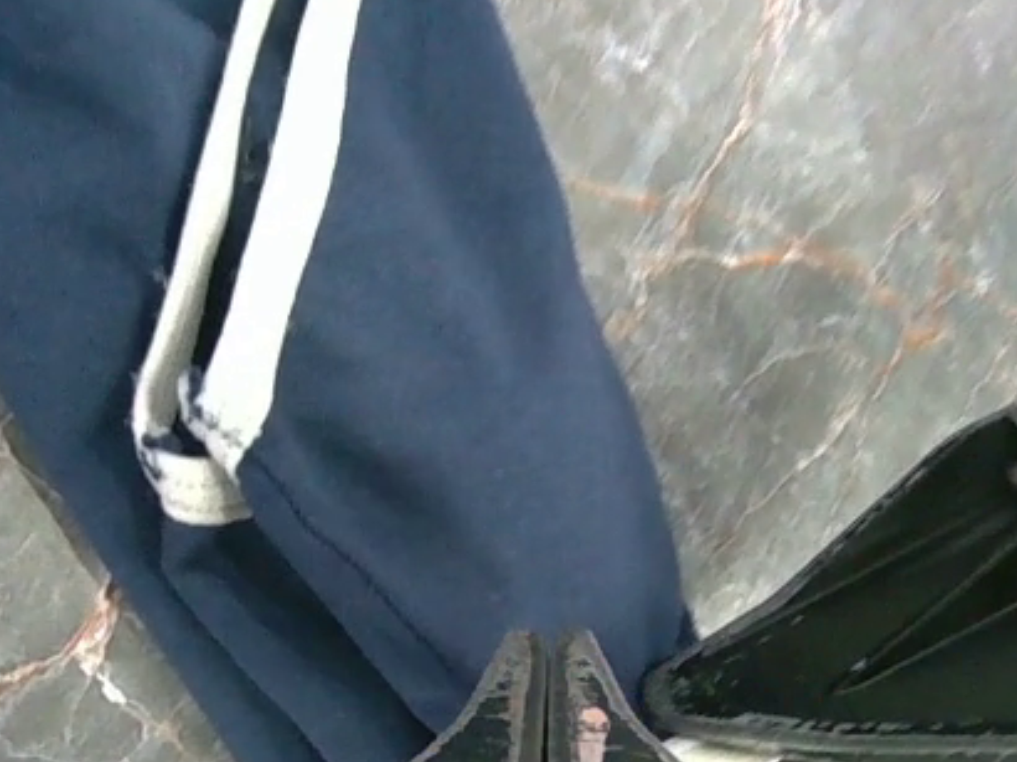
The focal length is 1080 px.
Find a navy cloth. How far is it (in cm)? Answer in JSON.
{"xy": [256, 259], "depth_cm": 15.1}
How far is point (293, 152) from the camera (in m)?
0.154
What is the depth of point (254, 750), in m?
0.161
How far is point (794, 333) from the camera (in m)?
0.226
